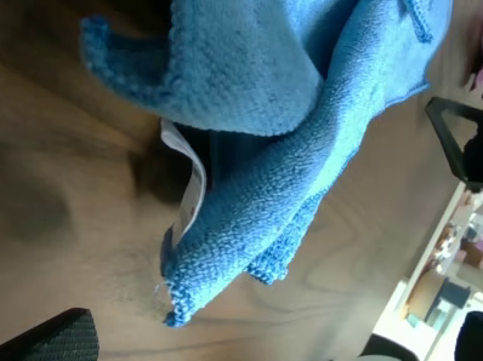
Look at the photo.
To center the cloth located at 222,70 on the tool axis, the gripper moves zero inches to the left and two inches up.
